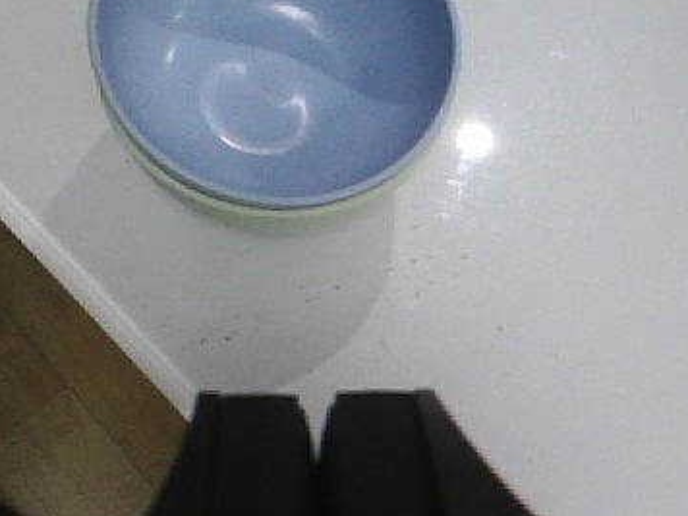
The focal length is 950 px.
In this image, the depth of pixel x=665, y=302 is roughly 38.8 centimeters.
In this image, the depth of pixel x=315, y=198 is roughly 32.5 centimeters.
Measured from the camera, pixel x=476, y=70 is 42.5 centimeters away.
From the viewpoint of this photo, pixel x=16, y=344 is 114.4 centimeters away.
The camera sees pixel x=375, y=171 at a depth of 34.7 centimeters.
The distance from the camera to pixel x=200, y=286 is 37.1 centimeters.
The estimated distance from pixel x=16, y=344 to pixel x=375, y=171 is 90.5 centimeters.
